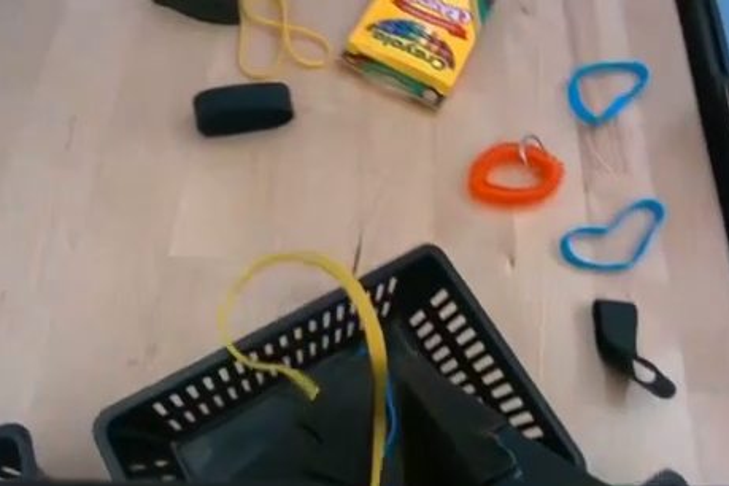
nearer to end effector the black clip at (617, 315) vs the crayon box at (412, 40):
the black clip
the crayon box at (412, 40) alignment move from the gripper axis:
right: 3.9 cm, up: 9.4 cm
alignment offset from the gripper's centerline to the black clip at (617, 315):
right: 14.1 cm, down: 5.0 cm
